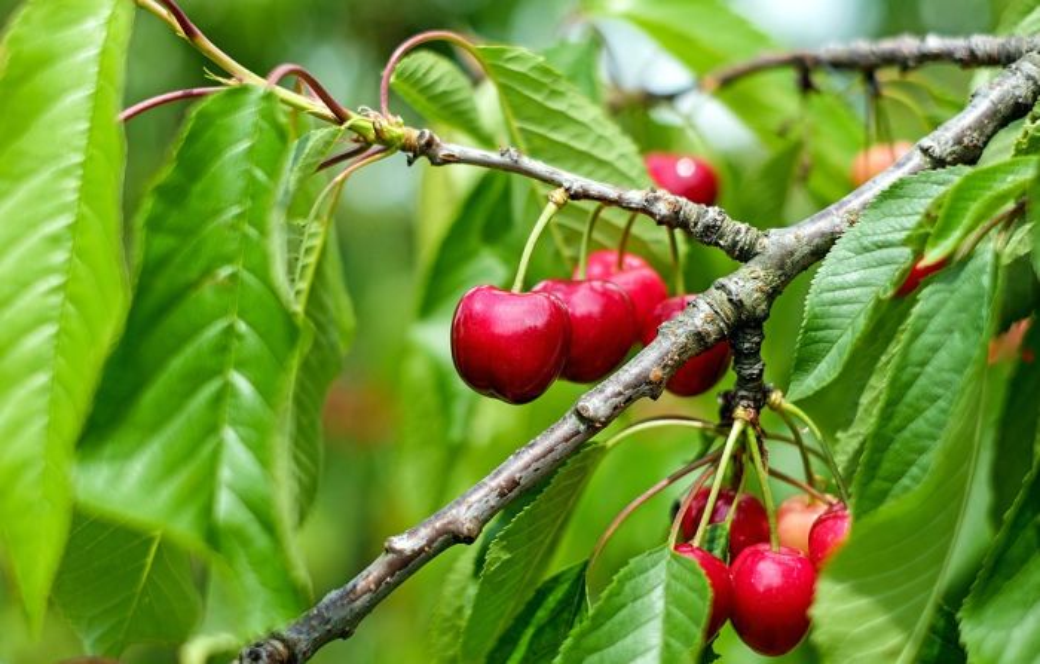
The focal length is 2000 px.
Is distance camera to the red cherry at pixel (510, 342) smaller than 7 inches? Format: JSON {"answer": false}
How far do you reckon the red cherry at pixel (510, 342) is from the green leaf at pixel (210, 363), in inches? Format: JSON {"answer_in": 3}
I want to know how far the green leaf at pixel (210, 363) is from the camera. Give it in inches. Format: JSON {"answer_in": 14}
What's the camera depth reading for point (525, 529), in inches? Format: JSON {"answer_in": 15}
